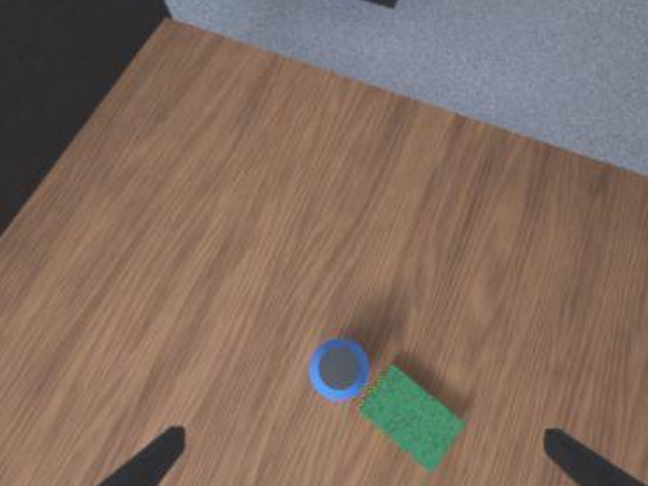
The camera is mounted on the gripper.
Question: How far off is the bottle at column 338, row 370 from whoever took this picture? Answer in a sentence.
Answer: The camera is 0.238 m from the bottle at column 338, row 370.

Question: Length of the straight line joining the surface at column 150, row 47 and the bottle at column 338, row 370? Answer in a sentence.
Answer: They're about 0.547 m apart.

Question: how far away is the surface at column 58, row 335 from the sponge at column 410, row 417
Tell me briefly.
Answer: Around 0.392 m.

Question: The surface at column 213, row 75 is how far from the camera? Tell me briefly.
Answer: Approximately 0.517 m.

